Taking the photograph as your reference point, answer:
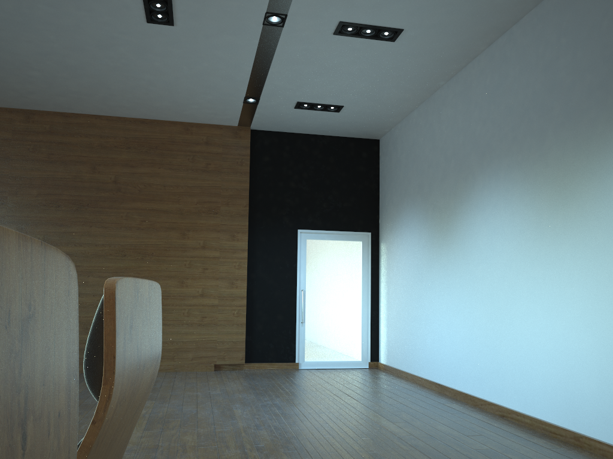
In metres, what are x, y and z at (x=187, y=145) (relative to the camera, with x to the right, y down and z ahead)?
(-1.79, -1.63, 7.97)

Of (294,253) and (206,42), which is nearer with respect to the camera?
(206,42)

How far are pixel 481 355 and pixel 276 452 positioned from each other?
2643mm

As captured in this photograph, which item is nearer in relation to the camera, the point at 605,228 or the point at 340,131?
the point at 605,228

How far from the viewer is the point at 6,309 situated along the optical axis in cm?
27

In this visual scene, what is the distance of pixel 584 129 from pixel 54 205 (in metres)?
6.67

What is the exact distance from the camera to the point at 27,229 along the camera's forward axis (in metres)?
7.42

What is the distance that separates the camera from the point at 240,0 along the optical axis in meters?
4.70

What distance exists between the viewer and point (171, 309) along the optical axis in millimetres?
7735

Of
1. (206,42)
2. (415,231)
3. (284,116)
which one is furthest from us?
(284,116)

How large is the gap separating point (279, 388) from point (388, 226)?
315cm

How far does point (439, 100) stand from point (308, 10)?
240cm

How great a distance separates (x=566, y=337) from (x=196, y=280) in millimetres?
5185

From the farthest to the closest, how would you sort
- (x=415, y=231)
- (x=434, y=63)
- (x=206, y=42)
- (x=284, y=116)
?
1. (x=284, y=116)
2. (x=415, y=231)
3. (x=434, y=63)
4. (x=206, y=42)

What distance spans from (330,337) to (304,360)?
0.54 metres

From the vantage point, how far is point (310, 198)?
8.40m

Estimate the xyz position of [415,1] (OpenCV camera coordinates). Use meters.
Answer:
(0.96, -2.23, 4.67)

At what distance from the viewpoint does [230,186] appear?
8.06 m

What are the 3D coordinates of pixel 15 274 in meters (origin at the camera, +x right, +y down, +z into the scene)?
(-0.16, 0.01, 0.28)

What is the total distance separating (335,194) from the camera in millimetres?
8489

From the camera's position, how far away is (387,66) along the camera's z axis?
597 cm

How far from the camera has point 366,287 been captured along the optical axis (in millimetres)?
8469
